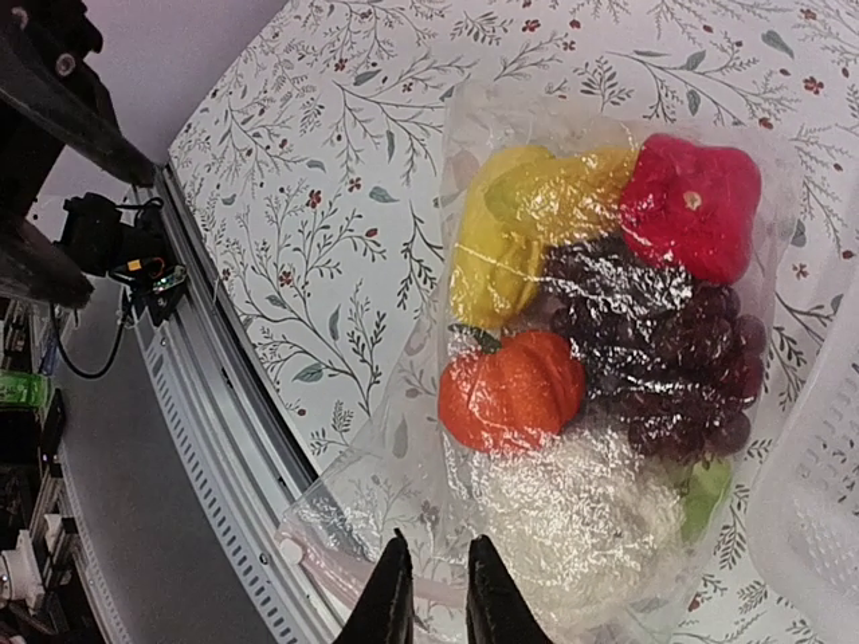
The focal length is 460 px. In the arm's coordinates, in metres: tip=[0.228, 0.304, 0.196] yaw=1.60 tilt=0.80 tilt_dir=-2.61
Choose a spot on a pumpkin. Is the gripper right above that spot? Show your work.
Pumpkin: pixel (508, 395)
Where the gripper would land: (557, 483)
Gap right in the picture ≈ -0.019 m
Gap up in the picture ≈ 0.045 m
Picture right, in the arm's axes = (cos(yaw), sin(yaw)) = (cos(1.60), sin(1.60)) = (-0.029, 1.000)
Picture up, in the arm's axes = (-sin(yaw), cos(yaw)) = (-1.000, -0.029)
Move = gap right × picture right + gap up × picture up = -0.019 × (-0.029, 1.000) + 0.045 × (-1.000, -0.029) = (-0.044, -0.020) m
New position = tip + move = (0.228, 0.304) + (-0.044, -0.020) = (0.184, 0.284) m
Distance to move = √((-0.044)² + (-0.020)²) = 0.048 m
Lined up (within 0.02 m)? 0.048 ≥ 0.02, so no
